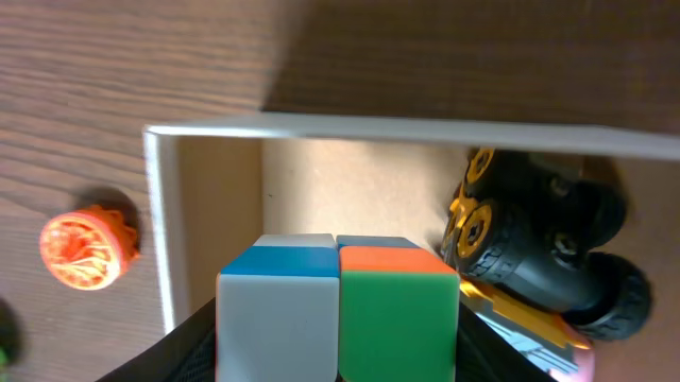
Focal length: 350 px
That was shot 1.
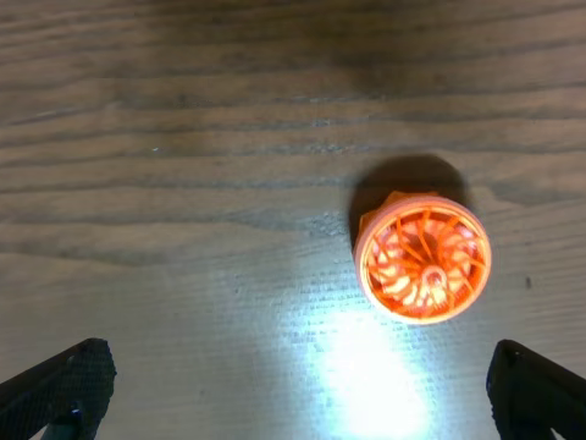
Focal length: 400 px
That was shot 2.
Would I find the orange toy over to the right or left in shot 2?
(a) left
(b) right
b
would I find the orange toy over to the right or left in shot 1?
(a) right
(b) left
b
